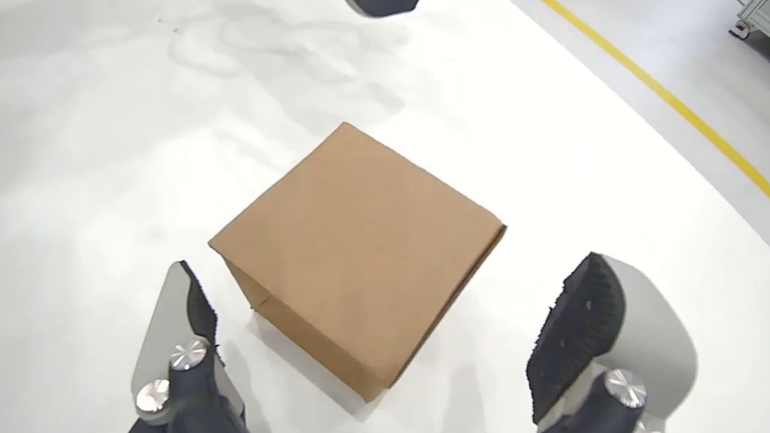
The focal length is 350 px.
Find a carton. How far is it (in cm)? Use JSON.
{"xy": [361, 264], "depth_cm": 12.7}
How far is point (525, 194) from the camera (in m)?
0.25
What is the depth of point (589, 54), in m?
1.56
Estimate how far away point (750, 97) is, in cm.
159.1
